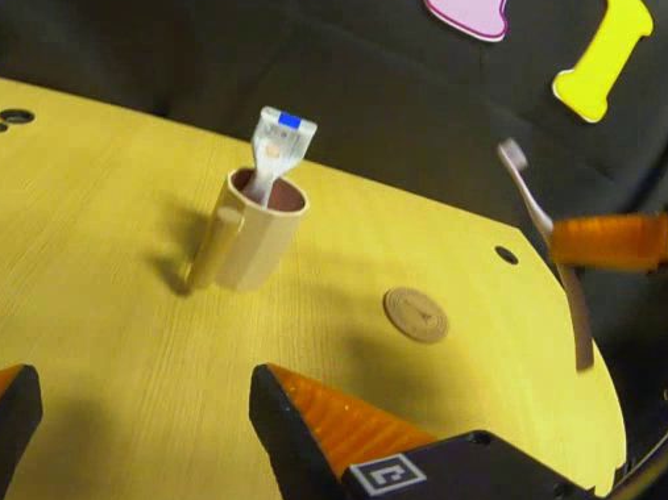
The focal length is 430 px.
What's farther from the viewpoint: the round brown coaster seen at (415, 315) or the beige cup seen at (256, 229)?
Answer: round brown coaster
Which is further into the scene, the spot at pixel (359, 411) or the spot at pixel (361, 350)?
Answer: spot at pixel (361, 350)
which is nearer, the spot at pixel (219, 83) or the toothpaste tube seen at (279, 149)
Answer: toothpaste tube seen at (279, 149)
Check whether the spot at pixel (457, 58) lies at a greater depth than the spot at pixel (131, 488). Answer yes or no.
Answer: yes
